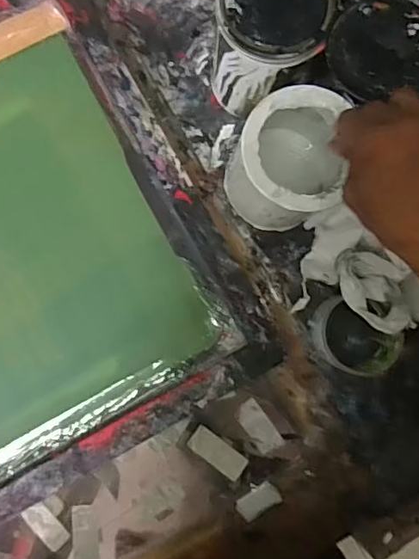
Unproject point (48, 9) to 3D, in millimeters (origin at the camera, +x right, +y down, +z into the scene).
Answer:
(-184, -310, 560)

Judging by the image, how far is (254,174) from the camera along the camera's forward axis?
0.442 meters

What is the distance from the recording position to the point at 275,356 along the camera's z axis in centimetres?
54.7

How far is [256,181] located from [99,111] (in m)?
0.239

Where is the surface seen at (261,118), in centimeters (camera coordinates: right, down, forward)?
(4.4, -14.2, 44.3)

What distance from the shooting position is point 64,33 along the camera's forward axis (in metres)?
0.580

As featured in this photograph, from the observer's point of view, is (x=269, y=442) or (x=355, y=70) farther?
(x=269, y=442)

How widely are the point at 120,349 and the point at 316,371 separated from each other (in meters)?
0.216

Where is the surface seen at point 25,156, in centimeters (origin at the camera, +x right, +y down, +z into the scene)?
(-21.1, -14.3, 57.7)

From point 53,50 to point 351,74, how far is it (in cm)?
34.5

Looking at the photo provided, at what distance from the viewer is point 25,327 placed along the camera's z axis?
572 millimetres

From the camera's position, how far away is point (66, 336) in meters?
0.581

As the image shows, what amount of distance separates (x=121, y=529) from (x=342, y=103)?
0.475 m

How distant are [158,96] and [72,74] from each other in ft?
0.335

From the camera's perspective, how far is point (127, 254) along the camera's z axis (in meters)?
0.592

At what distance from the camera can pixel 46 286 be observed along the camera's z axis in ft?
1.892

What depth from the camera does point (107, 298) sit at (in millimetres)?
591

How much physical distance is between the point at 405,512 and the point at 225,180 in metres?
0.419

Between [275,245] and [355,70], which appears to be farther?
[275,245]

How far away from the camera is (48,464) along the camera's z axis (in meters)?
0.535
